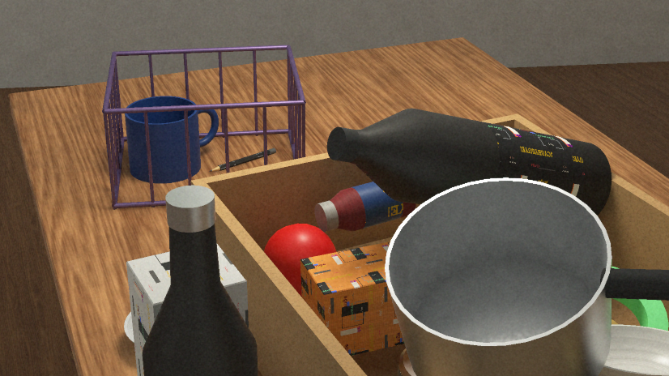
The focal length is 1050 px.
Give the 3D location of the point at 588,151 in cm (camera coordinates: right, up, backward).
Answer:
(25.9, 3.8, -106.7)

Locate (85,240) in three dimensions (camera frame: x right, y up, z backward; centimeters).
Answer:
(-28.4, -5.9, -119.3)

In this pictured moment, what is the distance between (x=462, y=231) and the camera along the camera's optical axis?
34.78 inches

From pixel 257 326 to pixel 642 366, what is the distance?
1.116 ft

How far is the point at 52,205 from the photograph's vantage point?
1266mm

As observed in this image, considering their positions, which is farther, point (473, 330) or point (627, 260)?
point (627, 260)

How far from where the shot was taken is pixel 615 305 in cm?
107.5

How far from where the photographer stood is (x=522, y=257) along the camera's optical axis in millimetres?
904

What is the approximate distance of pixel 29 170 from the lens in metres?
1.35

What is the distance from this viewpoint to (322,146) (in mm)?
1420

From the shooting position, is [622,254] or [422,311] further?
[622,254]

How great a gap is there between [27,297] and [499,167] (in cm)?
166.4

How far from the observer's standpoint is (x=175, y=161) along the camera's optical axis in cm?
131.0

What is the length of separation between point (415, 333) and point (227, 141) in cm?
52.4

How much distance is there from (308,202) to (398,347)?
0.20m

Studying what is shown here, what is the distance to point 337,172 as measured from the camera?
3.689ft

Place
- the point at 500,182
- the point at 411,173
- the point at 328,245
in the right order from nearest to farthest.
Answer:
1. the point at 500,182
2. the point at 411,173
3. the point at 328,245
